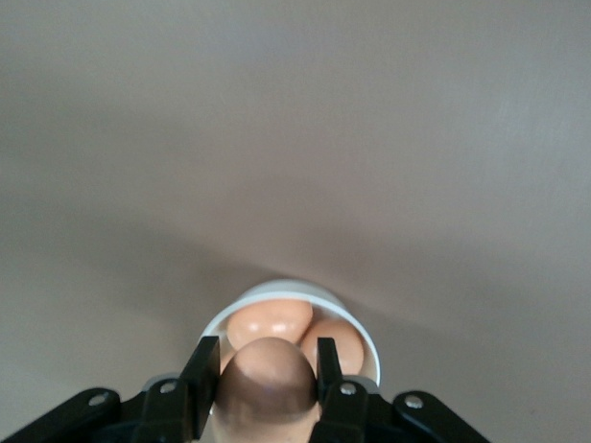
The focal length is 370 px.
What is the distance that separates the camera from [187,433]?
9.9 centimetres

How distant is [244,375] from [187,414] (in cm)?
3.2

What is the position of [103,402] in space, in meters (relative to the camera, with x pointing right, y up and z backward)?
(-0.056, -0.053, -0.106)

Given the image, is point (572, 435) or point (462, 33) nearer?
point (462, 33)

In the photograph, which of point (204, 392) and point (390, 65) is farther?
point (390, 65)

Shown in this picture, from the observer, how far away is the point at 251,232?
0.26 meters

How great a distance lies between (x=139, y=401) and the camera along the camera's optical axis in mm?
116

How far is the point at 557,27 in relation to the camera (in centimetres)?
21.7

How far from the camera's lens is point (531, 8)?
215mm

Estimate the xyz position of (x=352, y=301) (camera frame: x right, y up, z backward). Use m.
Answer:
(0.041, -0.058, -0.269)

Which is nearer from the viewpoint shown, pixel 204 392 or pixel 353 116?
pixel 204 392

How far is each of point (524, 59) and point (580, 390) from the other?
249mm

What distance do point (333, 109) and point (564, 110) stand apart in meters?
0.14

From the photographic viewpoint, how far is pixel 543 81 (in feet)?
0.74

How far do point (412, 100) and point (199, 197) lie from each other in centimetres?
15.1

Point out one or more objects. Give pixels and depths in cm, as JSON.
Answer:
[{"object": "orange-brown egg", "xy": [265, 384], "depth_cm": 13.2}, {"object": "bowl", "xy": [291, 286], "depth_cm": 24.6}]

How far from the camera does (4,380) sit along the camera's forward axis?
0.30 metres

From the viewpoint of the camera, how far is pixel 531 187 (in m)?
0.24
